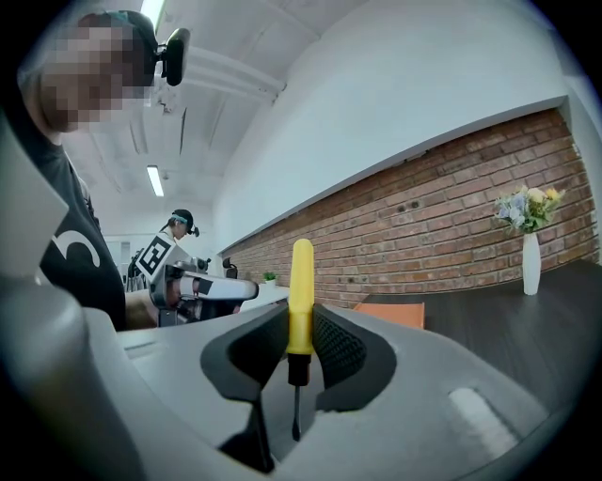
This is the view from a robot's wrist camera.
For my depth test, please say which of the box at pixel (389, 313) and the handle at pixel (302, 291) is the farther object. Format: JSON
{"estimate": "box"}
For my depth test, please say which of point (367, 179) and point (268, 149) is the farther object. Format: JSON
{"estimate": "point (268, 149)"}
For my depth test, please say which of point (283, 275) and point (279, 213) is the farther object. Format: JSON
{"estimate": "point (283, 275)"}
Quick check: how far is point (277, 300) from the box at pixel (389, 313)? In centimetres, please. Format: JSON
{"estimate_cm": 82}
What distance is point (280, 120) from the camera at? In centimetres, please. Format: JSON
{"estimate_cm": 112}
Using depth, how far is the handle at pixel (302, 291) from point (283, 275)? In centimetres, please. Format: JSON
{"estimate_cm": 136}
